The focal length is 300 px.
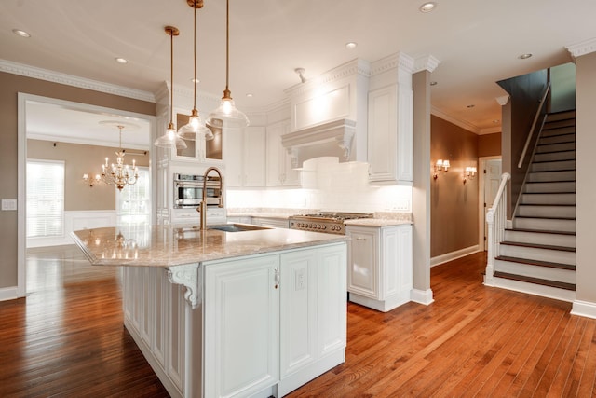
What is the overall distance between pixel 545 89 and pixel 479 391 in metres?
6.81

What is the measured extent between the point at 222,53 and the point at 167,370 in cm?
310

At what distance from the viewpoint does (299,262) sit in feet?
6.41

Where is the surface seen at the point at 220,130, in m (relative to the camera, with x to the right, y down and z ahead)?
(-1.25, -1.10, 4.85)

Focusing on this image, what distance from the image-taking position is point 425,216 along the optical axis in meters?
3.55

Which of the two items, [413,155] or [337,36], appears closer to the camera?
[337,36]

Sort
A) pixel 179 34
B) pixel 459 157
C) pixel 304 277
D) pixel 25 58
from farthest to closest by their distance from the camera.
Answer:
pixel 459 157
pixel 25 58
pixel 179 34
pixel 304 277

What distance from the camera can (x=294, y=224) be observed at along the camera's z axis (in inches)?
168

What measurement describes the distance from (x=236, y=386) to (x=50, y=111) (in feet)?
20.8

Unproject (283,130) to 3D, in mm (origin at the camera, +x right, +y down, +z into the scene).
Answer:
(-247, -1162, 5141)

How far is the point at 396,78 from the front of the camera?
11.5ft

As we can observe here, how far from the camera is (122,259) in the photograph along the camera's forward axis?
1.36 meters

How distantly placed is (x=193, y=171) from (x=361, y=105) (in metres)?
2.61

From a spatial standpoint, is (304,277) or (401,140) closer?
(304,277)

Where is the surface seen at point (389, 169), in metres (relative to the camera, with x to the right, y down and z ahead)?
(1.08, -0.35, 3.54)

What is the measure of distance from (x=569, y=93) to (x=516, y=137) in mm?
2773

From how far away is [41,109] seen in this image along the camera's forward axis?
5.45 metres

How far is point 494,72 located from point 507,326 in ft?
10.1

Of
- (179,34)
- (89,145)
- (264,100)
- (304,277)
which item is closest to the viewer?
(304,277)

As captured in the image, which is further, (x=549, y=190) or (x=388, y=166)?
(x=549, y=190)

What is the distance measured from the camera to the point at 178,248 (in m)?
1.67

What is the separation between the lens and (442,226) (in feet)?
18.1

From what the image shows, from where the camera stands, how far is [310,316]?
6.61ft
